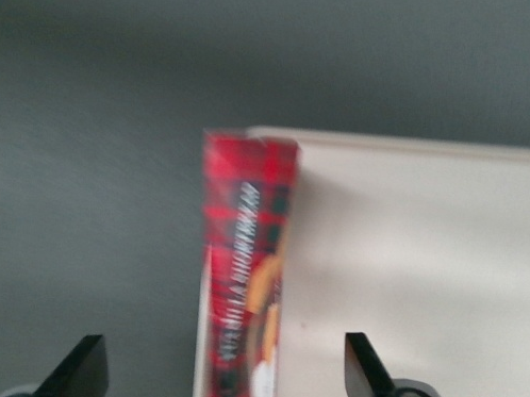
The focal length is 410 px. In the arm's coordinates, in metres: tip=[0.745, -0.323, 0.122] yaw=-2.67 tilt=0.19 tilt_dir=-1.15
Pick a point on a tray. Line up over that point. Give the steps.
Tray: at (442, 296)
Where the gripper would land: (224, 329)
Error right in the picture ≈ 0.144 m
Error up in the picture ≈ -0.010 m, ignoring height (the point only appears above the landing spot because of the viewpoint)
Picture right, in the arm's axes = (cos(yaw), sin(yaw)) = (cos(-2.67), sin(-2.67)) = (-0.891, -0.454)
Picture up, in the arm's axes = (-sin(yaw), cos(yaw)) = (0.454, -0.891)
Move = error right · picture right + error up · picture up = 0.144 · (-0.891, -0.454) + (-0.010) · (0.454, -0.891) = (-0.133, -0.056) m
Target = tip + move = (0.745, -0.323) + (-0.133, -0.056) = (0.612, -0.379) m
Length of the move = √((-0.133)² + (-0.056)²) = 0.144 m
Lined up to begin with (within 0.02 m)? 0.144 ≥ 0.02, so no
